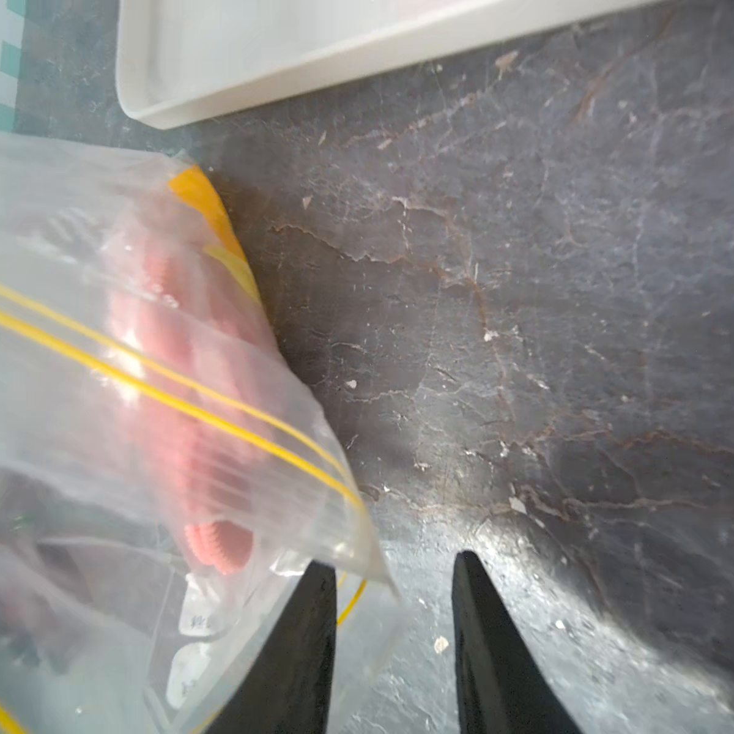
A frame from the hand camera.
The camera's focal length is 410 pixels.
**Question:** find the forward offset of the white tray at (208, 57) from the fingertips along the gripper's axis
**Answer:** 193 mm

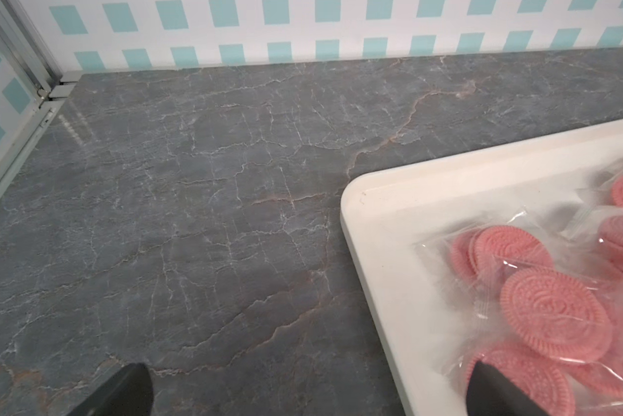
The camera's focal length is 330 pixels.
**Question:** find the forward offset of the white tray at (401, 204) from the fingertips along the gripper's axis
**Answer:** 154 mm

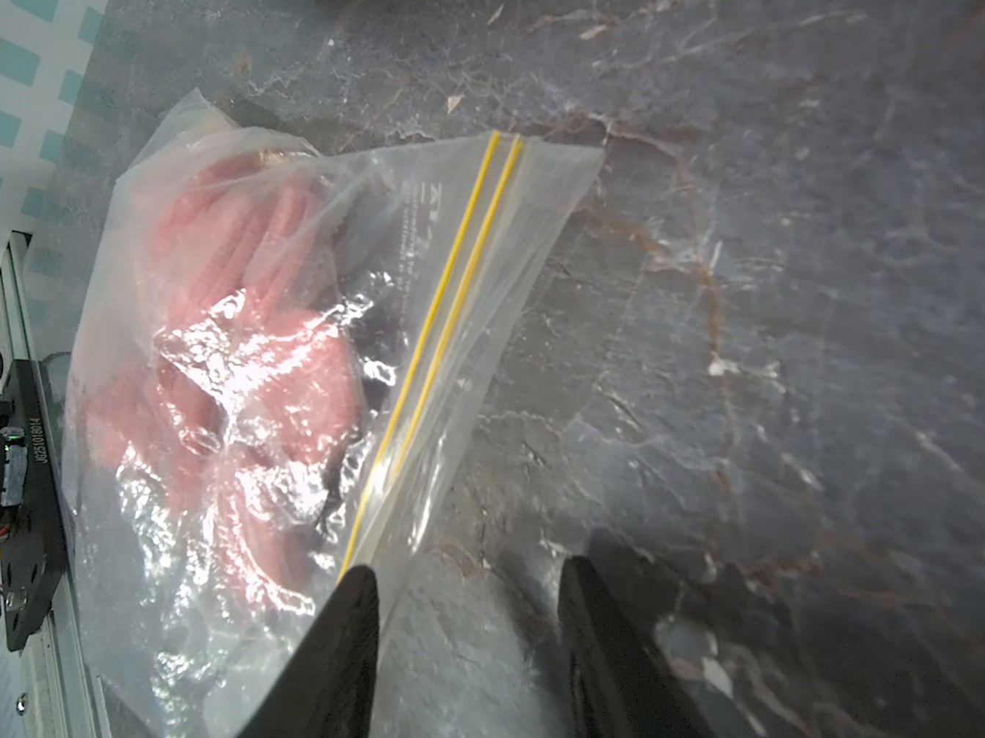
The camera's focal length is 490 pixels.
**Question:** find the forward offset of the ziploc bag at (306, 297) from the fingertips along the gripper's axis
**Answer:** 59 mm

